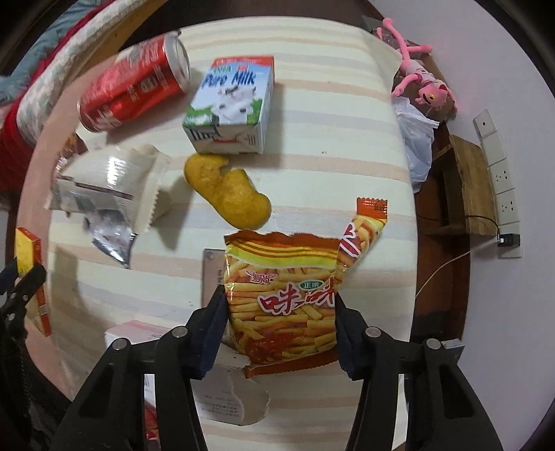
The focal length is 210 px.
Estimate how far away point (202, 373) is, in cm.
6.4
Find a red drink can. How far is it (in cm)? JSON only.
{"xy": [149, 72], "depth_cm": 9.7}
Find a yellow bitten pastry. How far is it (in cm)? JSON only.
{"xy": [230, 193], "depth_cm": 12.3}
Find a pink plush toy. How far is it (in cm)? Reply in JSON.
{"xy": [432, 88], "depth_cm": 37.5}
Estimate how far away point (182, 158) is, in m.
0.137
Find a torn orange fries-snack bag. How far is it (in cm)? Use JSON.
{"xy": [282, 282], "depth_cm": 10.1}
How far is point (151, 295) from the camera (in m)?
0.127
